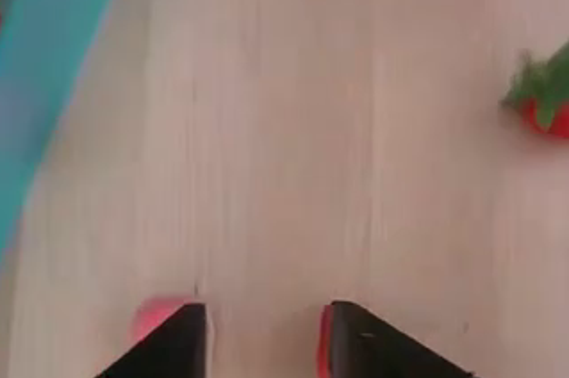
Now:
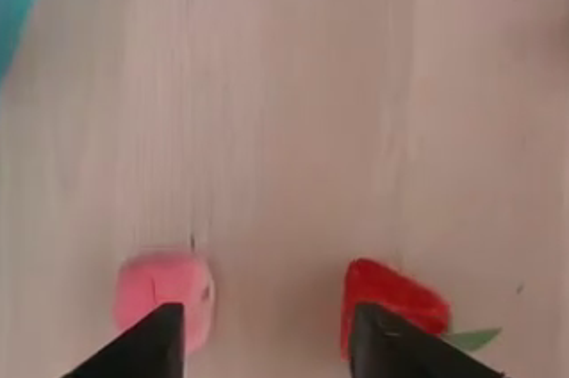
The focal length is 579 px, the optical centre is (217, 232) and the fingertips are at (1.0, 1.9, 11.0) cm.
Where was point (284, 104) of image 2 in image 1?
[270, 178]
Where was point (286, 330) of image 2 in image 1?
[273, 364]
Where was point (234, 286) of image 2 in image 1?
[230, 325]
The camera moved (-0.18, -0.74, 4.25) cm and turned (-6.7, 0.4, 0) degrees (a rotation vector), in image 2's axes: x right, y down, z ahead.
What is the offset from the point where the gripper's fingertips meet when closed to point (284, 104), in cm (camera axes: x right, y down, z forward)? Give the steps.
Same point in image 1: (270, 178)
Lens distortion: small
With the camera's turn undone = (270, 178) rotated by (6.7, -0.4, 0) degrees = (267, 109)
Shift in x = 267 − 284 = -17 px
Pixels from centre = 267 − 217 = 50 px
Depth = (focal length × move right − pixels from centre × move ahead) ÷ shift = (579 × (-0.18) − 50 × 4.25) ÷ (-17) = (-104.22 − 212.5) ÷ (-17) = -316.72 ÷ (-17) = 18.6 cm
Right of the camera = (x − centre x) × depth ÷ focal length = (284 − 217) × 18.6 ÷ 579 = 2.2 cm
Down from the camera = (y − centre y) × depth ÷ focal length = (104 − 232) × 18.6 ÷ 579 = -4.1 cm
Offset = (right, down, depth) − fingertips = (2.2, -4.1, 18.6) − (1.0, 1.9, 11.0) = (1.2, -6.0, 7.6) cm
Between the fingers? no
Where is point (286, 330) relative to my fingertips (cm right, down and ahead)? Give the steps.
Same point in image 1: (273, 364)
Lens distortion: small
With the camera's turn undone = (273, 364) rotated by (6.7, -0.4, 0) degrees = (268, 294)
Shift in y = 294 − 330 = -36 px
Pixels from centre = 294 − 232 = 62 px
Depth = (focal length × move down − pixels from centre × move ahead) ÷ shift = (579 × (-0.74) − 62 × 4.25) ÷ (-36) = (-428.46 − 263.5) ÷ (-36) = -691.96 ÷ (-36) = 19.2 cm
Right of the camera = (x − centre x) × depth ÷ focal length = (286 − 217) × 19.2 ÷ 579 = 2.3 cm
Down from the camera = (y − centre y) × depth ÷ focal length = (330 − 232) × 19.2 ÷ 579 = 3.2 cm
Offset = (right, down, depth) − fingertips = (2.3, 3.2, 19.2) − (1.0, 1.9, 11.0) = (1.3, 1.3, 8.2) cm
Between the fingers? no
